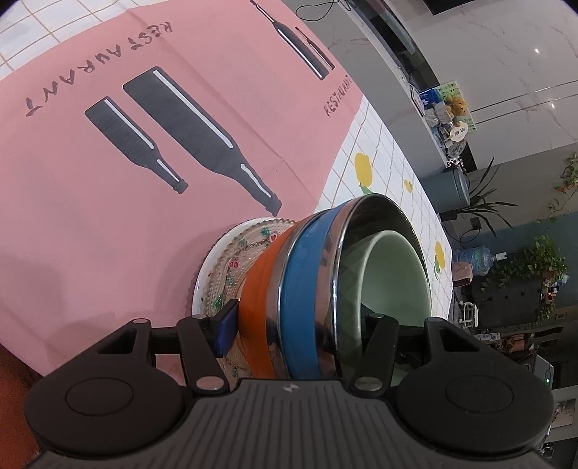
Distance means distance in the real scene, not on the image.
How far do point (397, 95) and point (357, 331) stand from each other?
154.4 cm

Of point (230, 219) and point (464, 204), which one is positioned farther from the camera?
point (464, 204)

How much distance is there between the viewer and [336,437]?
0.140 feet

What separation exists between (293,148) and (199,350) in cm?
24.3

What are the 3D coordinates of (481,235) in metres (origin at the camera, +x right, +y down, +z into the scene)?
(1.847, -0.053, 2.131)

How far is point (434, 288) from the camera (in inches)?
20.57

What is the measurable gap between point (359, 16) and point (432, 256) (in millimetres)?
1462

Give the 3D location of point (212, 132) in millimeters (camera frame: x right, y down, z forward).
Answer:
(-65, -91, 209)

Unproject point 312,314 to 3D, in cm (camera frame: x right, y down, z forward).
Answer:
(0.8, 2.7, 9.7)

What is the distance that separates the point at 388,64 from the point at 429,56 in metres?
0.339

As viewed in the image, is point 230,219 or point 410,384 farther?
point 230,219

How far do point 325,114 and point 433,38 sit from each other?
57.62 inches

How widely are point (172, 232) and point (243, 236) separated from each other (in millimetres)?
50

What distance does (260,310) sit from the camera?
0.381ft

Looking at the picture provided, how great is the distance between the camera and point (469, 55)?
40.85 inches

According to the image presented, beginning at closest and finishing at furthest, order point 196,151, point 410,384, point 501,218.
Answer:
point 410,384, point 196,151, point 501,218

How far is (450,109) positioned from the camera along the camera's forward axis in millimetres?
1309

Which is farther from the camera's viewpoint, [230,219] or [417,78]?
[417,78]

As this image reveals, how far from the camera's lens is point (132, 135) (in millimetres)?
159

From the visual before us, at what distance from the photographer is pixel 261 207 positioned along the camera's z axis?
0.231 metres

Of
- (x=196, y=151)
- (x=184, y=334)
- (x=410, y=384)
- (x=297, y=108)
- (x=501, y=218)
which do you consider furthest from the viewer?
(x=501, y=218)

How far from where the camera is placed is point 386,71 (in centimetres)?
116.8

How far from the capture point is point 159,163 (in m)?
0.173
